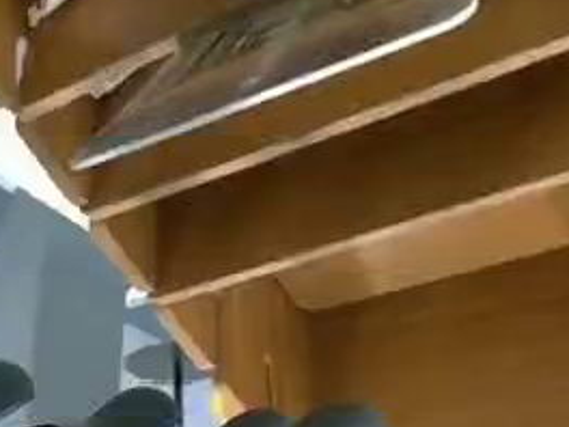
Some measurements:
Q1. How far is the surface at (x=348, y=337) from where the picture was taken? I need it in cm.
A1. Looks like 26.1 centimeters.

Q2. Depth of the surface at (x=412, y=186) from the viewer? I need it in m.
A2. Estimated at 0.183 meters.

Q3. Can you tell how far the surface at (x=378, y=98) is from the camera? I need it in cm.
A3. The camera is 16.4 centimeters from the surface at (x=378, y=98).

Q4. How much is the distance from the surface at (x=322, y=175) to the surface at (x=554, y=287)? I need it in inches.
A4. Around 3.1 inches, point to point.

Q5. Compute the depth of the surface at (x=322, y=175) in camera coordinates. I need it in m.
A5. Estimated at 0.195 meters.

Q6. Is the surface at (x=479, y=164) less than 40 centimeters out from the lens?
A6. Yep

